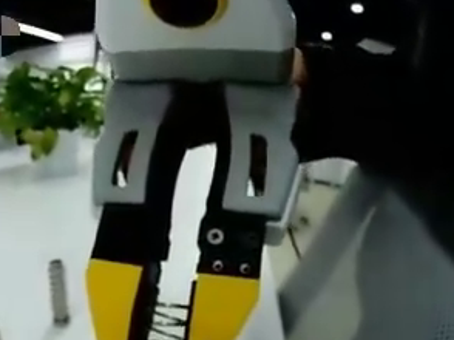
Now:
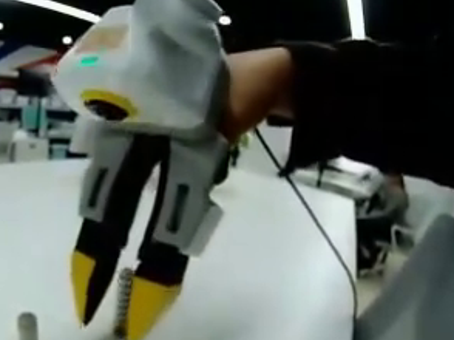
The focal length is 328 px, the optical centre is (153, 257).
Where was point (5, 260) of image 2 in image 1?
out of view
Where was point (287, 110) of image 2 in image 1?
moved
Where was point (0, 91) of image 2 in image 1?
out of view
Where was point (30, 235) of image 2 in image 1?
out of view
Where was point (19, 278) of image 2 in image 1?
out of view
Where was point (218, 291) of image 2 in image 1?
hidden
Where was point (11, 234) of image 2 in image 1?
out of view
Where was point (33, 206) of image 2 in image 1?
out of view
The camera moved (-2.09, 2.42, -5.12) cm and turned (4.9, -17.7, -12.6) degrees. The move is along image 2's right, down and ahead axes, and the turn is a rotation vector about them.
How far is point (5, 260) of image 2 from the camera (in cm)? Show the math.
Same point in image 1: out of view, so can't triangulate
Estimated depth: about 37.4 cm
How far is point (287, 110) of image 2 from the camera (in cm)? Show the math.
Same point in image 1: it moved, so can't triangulate
Estimated depth: about 20.4 cm
